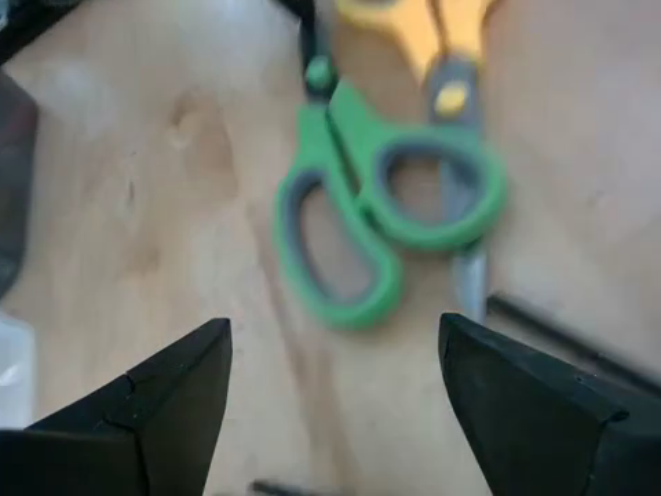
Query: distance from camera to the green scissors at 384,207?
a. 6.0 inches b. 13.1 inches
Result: a
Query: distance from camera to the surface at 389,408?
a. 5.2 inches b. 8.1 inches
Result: a
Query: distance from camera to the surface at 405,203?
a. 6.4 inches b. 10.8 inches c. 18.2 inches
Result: a
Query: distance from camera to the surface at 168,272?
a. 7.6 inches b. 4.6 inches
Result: a
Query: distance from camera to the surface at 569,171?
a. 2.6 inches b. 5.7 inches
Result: b
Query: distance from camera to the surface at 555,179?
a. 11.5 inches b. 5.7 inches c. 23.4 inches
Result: b
